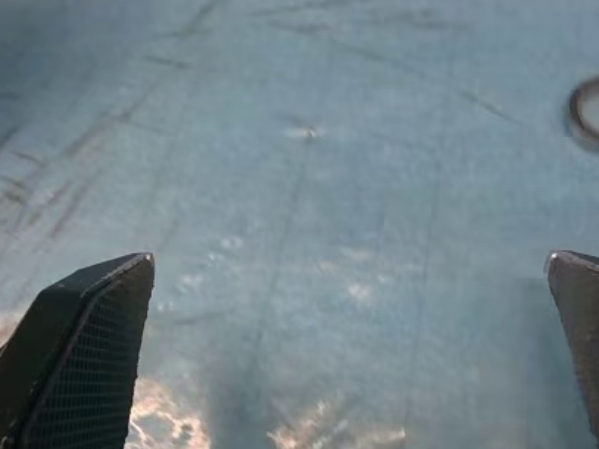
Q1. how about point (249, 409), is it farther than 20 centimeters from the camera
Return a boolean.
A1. false

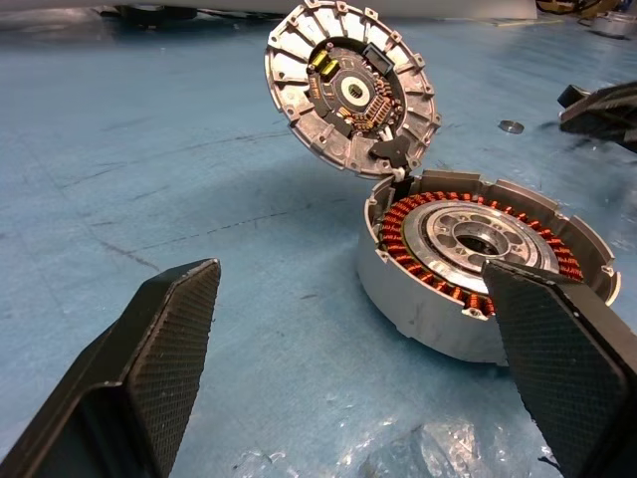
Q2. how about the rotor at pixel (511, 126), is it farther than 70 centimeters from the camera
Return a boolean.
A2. false

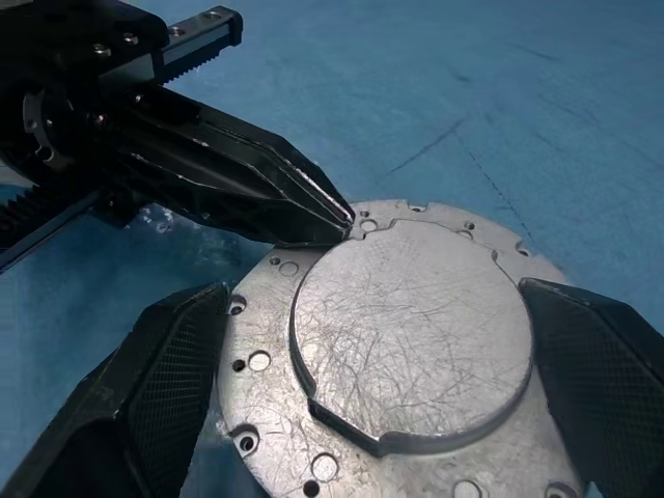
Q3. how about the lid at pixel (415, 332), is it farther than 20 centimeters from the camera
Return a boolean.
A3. false

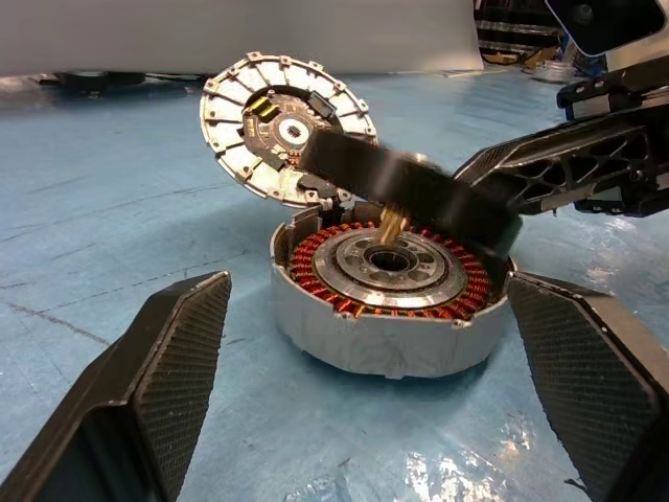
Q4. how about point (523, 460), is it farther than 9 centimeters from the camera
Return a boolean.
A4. true

